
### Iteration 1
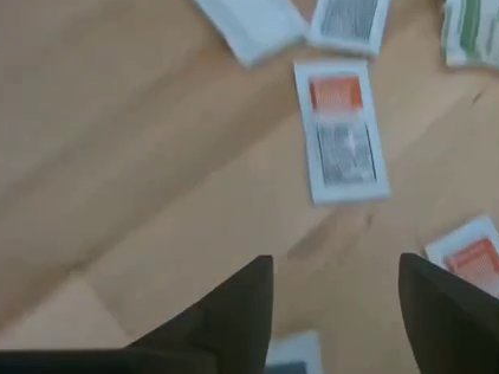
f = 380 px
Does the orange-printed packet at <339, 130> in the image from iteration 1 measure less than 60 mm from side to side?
yep

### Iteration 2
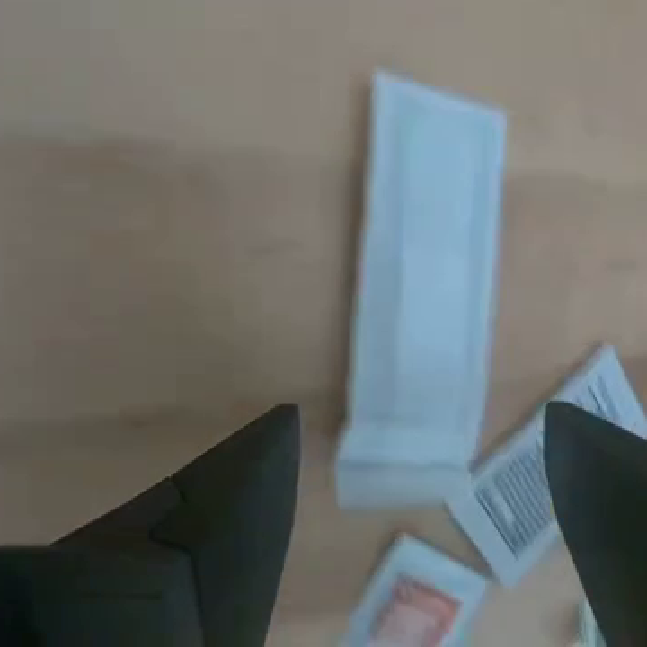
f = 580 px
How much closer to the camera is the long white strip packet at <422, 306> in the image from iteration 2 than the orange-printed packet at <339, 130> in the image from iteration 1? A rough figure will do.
34 mm
